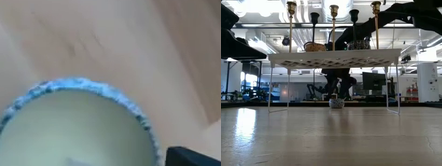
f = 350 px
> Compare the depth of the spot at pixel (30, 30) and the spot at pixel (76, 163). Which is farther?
the spot at pixel (30, 30)
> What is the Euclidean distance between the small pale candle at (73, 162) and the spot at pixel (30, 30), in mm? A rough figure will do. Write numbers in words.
sixty-one millimetres
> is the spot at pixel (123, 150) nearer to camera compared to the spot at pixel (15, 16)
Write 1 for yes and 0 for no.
1
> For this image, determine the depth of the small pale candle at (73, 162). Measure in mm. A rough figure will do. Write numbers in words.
one hundred twenty-six millimetres
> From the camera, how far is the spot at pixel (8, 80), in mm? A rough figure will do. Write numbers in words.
one hundred fifty millimetres
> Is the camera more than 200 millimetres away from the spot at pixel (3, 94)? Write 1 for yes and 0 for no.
0
